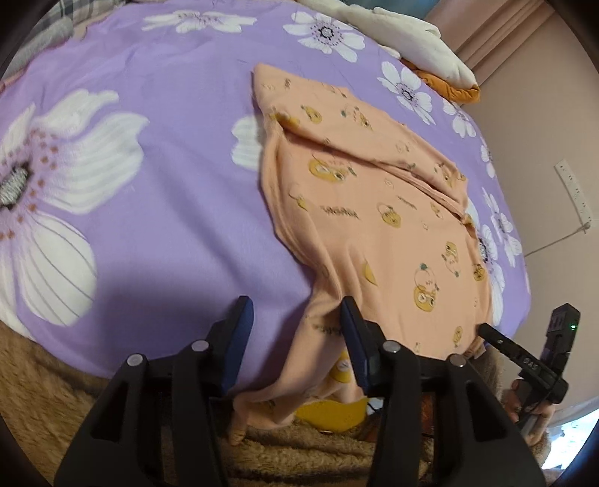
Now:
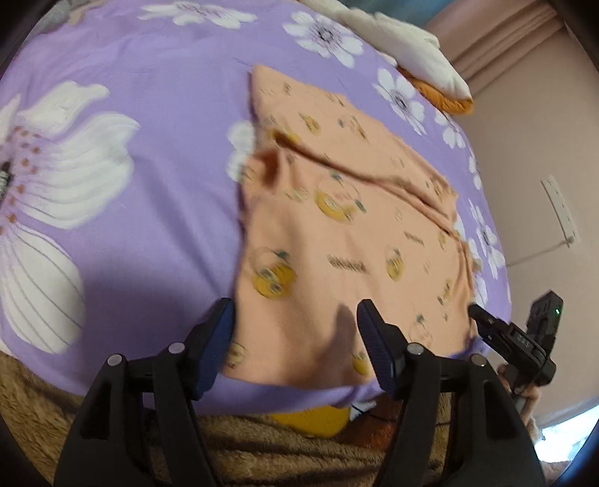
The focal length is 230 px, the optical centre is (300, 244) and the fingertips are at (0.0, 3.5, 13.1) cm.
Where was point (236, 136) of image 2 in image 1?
[240, 130]
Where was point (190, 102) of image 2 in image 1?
[196, 101]
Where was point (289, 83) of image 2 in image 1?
[290, 78]
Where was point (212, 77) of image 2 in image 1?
[216, 78]
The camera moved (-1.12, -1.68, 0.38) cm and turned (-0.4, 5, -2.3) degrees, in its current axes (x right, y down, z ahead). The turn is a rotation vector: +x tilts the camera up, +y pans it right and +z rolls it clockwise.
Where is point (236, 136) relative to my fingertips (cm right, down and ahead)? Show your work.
In image 1: (240, 130)
Lens distortion: too large to triangulate
Depth: about 15.5 cm
Right of the camera: about -4.8 cm
Down from the camera: about -8.1 cm
From the fingertips = (right, down, depth) - fingertips = (-4.8, -8.1, 15.5) - (0.0, 3.5, 13.1) = (-4.8, -11.6, 2.4) cm
Between the fingers? no
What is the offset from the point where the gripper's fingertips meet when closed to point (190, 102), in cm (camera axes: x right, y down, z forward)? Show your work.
In image 1: (196, 101)
Lens distortion: too large to triangulate
Depth: about 14.5 cm
Right of the camera: about -8.9 cm
Down from the camera: about -11.5 cm
From the fingertips = (right, down, depth) - fingertips = (-8.9, -11.5, 14.5) - (0.0, 3.5, 13.1) = (-8.9, -15.0, 1.4) cm
Between the fingers? no
